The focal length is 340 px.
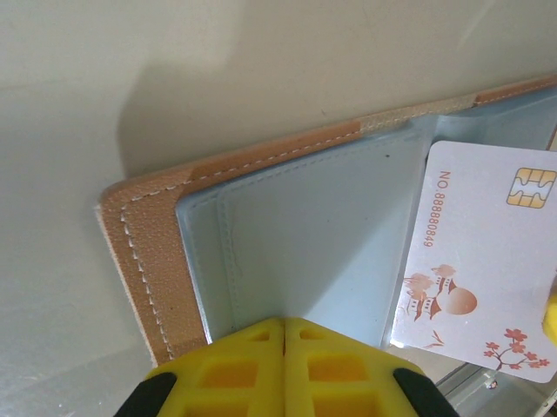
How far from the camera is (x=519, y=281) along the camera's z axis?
96 millimetres

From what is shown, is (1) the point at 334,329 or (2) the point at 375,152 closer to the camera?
(2) the point at 375,152

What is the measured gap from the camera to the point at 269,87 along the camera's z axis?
0.068m

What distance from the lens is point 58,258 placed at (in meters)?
0.061

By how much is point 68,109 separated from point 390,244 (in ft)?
0.284

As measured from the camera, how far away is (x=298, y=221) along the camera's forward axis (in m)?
0.079

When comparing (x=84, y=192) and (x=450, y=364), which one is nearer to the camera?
(x=84, y=192)

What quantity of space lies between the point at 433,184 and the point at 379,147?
25mm

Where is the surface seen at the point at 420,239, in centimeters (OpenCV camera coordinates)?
(4.3, 1.0, 10.4)

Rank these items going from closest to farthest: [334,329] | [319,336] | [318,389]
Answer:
[318,389], [319,336], [334,329]

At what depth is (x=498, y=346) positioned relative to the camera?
105 millimetres

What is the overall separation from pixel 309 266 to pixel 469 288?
0.054 metres

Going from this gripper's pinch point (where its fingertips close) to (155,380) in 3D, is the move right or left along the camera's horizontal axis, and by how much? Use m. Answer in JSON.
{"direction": "left", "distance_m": 0.024}

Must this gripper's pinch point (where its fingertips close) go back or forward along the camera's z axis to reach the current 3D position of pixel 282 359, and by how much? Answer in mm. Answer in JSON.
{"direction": "back", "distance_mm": 25}

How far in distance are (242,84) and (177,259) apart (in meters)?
0.036

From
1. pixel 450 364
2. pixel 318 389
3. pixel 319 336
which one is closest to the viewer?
pixel 318 389

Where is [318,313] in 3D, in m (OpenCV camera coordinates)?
(0.012, 0.031, 0.099)

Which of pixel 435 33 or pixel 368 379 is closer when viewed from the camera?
pixel 368 379

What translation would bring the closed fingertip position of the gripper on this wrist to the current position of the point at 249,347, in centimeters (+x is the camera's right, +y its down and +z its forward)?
(-0.8, -0.5, -2.0)

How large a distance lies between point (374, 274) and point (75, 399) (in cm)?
8.4

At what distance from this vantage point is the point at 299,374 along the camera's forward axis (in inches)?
2.45

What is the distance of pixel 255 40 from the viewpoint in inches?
2.44

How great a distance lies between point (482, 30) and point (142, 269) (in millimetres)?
105

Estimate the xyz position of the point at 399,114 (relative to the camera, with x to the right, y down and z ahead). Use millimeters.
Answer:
(31, -24, 87)

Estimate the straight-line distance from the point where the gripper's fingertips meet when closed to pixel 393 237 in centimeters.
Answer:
4.3

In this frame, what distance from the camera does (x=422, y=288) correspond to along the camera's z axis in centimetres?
11.1

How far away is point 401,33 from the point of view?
7.8 centimetres
